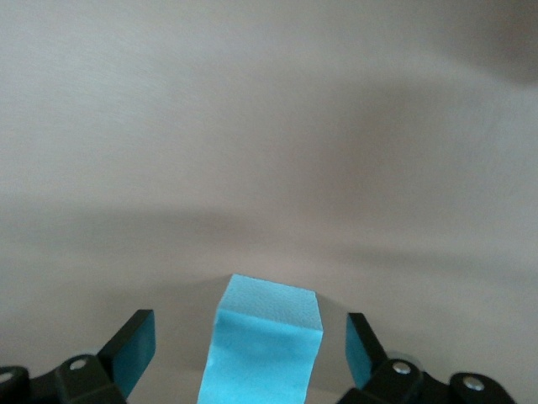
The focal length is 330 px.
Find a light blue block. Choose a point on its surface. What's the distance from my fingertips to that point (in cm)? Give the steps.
Where the fingertips would meet: at (251, 328), depth: about 16.4 cm
Light blue block: at (267, 332), depth: about 16.9 cm
Forward = object depth - fingertip depth = 16.9 - 16.4 = 0.5 cm
Right of the fingertips: about 0.8 cm
Down from the fingertips: about 0.4 cm
Distance = sqrt(forward^2 + right^2 + down^2) = sqrt(0.5^2 + 0.8^2 + 0.4^2) = 1.0 cm
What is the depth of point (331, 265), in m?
0.220
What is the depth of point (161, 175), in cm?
21.9
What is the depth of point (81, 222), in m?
0.226
